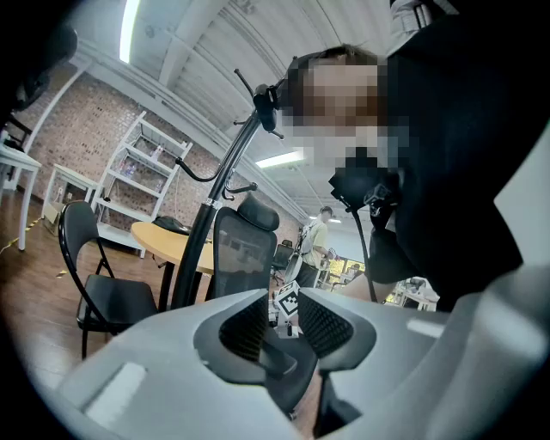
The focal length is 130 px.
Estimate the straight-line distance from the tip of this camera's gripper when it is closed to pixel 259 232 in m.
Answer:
0.639

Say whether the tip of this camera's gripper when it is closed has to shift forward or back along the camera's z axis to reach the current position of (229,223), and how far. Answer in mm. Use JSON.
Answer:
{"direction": "forward", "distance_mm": 431}

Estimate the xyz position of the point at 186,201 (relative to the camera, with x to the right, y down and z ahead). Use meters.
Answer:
(-1.777, -0.418, 2.115)

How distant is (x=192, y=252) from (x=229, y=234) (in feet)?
0.762

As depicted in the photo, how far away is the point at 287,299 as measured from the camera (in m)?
0.314

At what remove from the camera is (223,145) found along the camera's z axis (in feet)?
7.294

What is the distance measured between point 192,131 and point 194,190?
112.6cm

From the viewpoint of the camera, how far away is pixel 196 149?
2.034m

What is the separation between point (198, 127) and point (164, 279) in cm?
250.9

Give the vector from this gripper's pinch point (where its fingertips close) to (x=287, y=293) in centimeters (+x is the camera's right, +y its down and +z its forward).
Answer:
(1.1, 13.4, 21.1)

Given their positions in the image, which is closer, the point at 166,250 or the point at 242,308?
the point at 242,308

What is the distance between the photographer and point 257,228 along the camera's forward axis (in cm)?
72.0

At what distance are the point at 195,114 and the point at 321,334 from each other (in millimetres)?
2783

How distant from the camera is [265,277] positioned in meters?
0.767

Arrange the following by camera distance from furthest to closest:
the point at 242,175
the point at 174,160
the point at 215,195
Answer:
the point at 242,175 → the point at 174,160 → the point at 215,195

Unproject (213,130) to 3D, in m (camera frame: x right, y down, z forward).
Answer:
(-1.188, -1.671, 1.866)

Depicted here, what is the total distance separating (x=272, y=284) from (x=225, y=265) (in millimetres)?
2586

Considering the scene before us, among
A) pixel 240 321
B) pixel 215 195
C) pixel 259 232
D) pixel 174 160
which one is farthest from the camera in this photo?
pixel 174 160

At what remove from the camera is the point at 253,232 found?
27.17 inches

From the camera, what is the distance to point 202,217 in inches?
12.61

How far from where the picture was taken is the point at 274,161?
7.037ft

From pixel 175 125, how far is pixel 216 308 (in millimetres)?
2953

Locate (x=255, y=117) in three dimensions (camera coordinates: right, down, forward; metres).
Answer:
(-0.086, -0.376, 0.377)

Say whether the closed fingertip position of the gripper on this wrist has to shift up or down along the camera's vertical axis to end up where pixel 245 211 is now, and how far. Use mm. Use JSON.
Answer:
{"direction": "up", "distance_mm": 110}

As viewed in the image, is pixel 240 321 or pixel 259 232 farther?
pixel 259 232

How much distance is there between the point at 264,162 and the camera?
88.85 inches

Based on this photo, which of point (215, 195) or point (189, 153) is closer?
point (215, 195)
